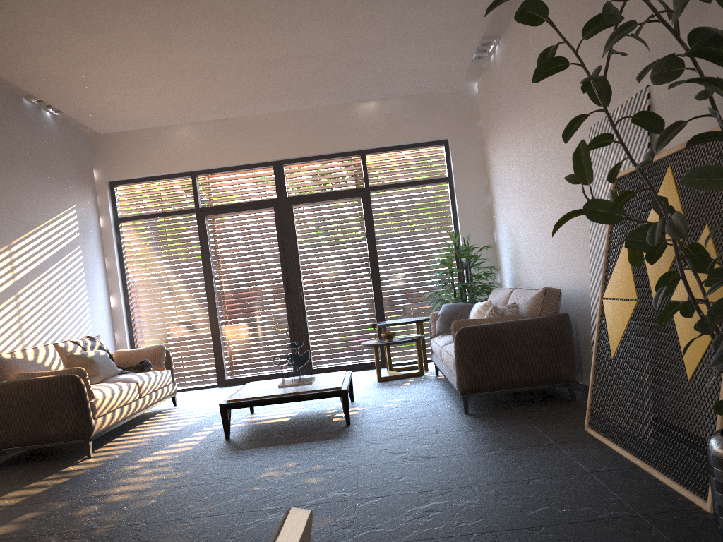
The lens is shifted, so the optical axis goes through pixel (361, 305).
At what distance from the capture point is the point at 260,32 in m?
5.49

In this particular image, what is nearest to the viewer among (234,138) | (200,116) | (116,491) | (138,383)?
(116,491)

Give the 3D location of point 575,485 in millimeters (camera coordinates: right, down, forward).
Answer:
(1044, 876, 3045)

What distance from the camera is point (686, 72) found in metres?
3.10

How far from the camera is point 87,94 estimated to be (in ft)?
21.2

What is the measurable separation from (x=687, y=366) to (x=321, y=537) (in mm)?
1821

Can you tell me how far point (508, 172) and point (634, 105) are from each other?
3.34 metres

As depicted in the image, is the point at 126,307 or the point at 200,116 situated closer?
the point at 200,116

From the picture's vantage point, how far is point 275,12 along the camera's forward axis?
5138mm

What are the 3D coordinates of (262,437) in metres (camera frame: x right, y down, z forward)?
(-0.79, 1.05, 4.98)

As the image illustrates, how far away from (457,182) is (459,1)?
3035mm

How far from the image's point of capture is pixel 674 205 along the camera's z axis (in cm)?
312

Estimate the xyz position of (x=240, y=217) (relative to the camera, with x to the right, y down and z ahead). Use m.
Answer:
(-1.63, -1.19, 8.41)

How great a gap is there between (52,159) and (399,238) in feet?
14.1

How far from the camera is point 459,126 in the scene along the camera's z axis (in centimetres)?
815

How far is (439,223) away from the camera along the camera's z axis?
8.37 metres

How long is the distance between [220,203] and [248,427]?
3938mm

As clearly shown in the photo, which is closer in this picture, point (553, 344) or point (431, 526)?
point (431, 526)

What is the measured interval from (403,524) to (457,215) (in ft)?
19.6

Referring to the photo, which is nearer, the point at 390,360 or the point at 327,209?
the point at 390,360

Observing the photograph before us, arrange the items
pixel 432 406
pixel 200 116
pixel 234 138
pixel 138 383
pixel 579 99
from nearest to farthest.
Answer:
pixel 579 99 → pixel 432 406 → pixel 138 383 → pixel 200 116 → pixel 234 138

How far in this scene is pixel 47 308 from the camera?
6.67m

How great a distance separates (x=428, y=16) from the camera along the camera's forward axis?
220 inches
